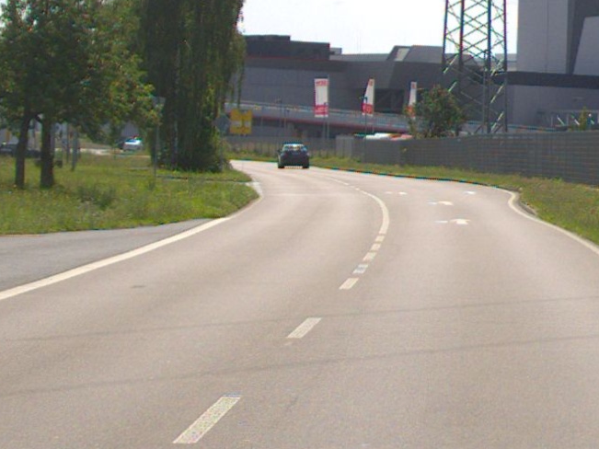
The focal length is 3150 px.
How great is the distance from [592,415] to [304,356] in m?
4.90

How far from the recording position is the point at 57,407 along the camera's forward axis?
59.2 feet

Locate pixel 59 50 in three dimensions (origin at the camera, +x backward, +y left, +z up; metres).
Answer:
(-74.81, 5.64, 4.09)

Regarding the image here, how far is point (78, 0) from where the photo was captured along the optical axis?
249ft

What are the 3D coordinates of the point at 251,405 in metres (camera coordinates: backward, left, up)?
(-18.22, 0.27, -1.03)

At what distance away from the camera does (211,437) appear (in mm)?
16280

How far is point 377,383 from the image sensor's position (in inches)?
782

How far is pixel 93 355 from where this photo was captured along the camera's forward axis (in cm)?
2245

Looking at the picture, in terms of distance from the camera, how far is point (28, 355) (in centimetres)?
2221

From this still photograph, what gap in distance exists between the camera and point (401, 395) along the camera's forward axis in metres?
19.1

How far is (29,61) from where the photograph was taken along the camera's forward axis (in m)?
75.6

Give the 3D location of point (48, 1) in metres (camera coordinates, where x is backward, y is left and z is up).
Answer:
(-75.66, 5.97, 5.28)

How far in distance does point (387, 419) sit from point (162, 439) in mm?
1669

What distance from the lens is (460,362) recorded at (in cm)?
2174
